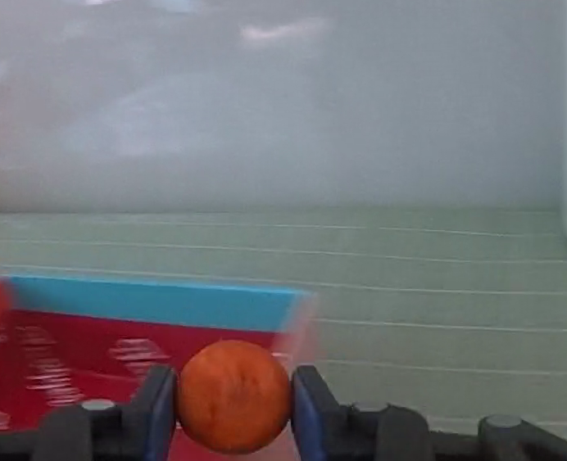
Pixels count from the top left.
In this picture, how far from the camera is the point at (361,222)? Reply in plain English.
That's 16.5 inches.
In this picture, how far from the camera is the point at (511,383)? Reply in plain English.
That's 10.0 inches.
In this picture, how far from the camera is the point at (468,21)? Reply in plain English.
That's 15.3 inches.
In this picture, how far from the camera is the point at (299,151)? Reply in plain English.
That's 18.5 inches.
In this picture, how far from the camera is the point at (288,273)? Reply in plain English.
That's 14.6 inches.
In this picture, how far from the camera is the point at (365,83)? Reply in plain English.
That's 17.0 inches.
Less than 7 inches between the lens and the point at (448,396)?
no
